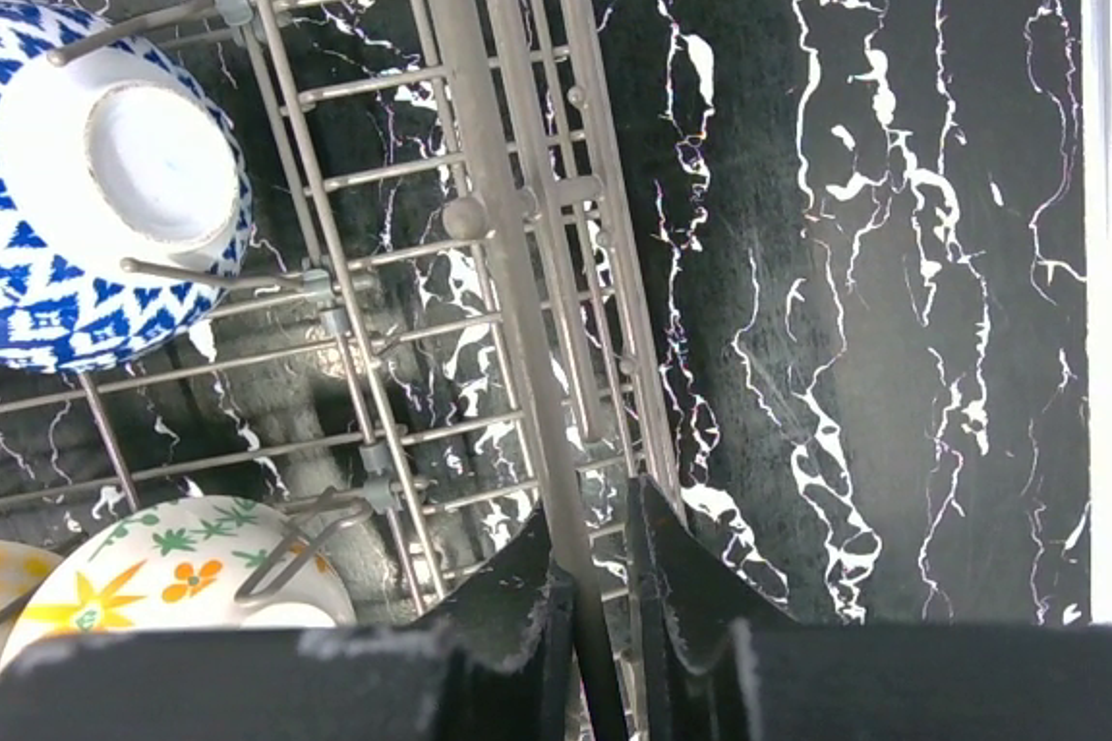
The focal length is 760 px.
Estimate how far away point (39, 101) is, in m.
0.197
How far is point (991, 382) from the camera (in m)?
0.338
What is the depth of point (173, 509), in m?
0.260
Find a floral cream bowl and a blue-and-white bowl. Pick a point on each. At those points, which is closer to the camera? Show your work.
Floral cream bowl: at (213, 562), depth ≈ 24.4 cm
Blue-and-white bowl: at (118, 165), depth ≈ 20.5 cm
Depths: 20.5 < 24.4
Answer: blue-and-white bowl
